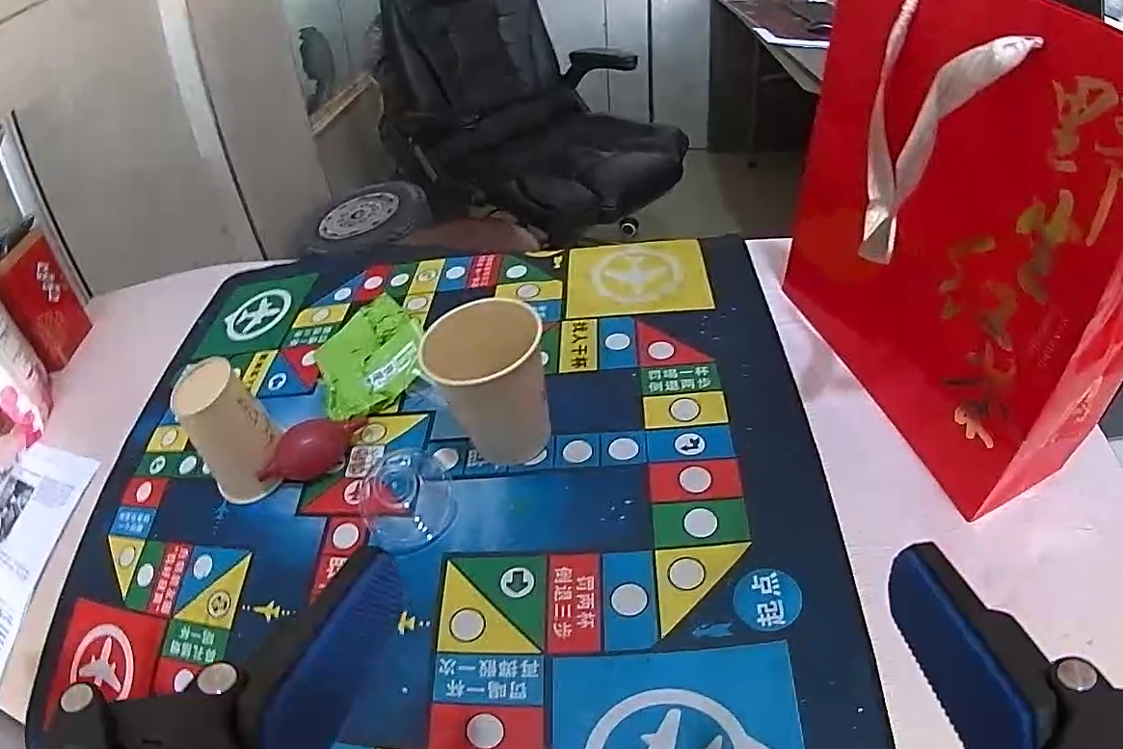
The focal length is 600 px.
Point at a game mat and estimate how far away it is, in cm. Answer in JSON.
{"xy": [661, 578], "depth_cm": 32.0}
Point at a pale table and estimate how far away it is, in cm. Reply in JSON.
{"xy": [999, 559], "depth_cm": 31.2}
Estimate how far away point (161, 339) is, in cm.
50.9
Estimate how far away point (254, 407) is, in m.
0.349
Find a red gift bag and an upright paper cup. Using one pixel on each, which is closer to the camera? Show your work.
Red gift bag: at (999, 251), depth ≈ 26.5 cm
Upright paper cup: at (493, 381), depth ≈ 31.3 cm
Depths: 26.5 < 31.3
Closer to the camera: red gift bag
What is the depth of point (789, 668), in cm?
27.8
